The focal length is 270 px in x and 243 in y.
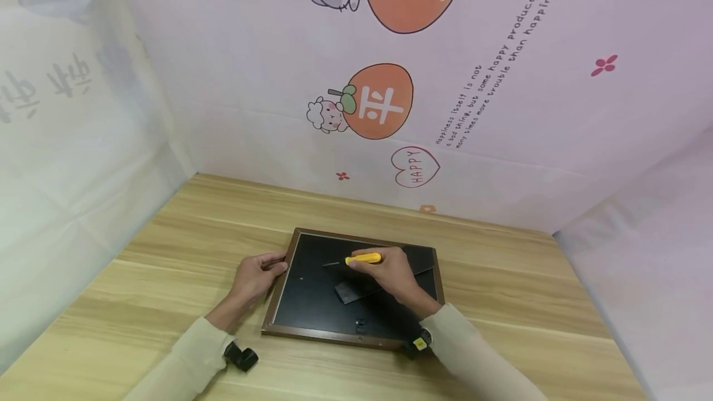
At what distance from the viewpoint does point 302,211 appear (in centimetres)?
65.3

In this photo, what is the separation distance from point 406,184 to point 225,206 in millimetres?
443

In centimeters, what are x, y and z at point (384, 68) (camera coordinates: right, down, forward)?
(5.8, -24.1, 43.5)

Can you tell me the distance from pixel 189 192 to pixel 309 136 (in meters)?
0.350

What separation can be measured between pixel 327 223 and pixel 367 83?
1.115 ft

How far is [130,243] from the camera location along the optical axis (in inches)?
21.71

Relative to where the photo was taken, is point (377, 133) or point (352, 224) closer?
point (377, 133)

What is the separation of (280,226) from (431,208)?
0.401 metres

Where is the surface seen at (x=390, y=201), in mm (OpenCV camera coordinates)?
(109, 4, 714)

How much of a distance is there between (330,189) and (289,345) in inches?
15.98

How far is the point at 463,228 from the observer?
69.1 cm

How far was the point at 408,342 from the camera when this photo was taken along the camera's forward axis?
0.403 meters

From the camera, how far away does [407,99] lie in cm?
47.0

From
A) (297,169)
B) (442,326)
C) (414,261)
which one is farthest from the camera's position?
(297,169)

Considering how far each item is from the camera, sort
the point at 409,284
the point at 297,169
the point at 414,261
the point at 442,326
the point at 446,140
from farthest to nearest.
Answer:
the point at 297,169 → the point at 414,261 → the point at 446,140 → the point at 409,284 → the point at 442,326

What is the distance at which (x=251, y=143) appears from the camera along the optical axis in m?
0.607

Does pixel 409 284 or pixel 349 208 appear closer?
pixel 409 284

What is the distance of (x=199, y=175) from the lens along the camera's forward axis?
70.3 cm

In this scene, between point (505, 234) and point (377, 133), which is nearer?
point (377, 133)

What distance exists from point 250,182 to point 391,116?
0.421 metres

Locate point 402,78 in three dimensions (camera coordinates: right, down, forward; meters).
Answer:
(0.089, -0.227, 0.444)

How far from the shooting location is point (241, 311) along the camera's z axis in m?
0.420

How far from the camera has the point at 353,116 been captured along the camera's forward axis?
51.2cm
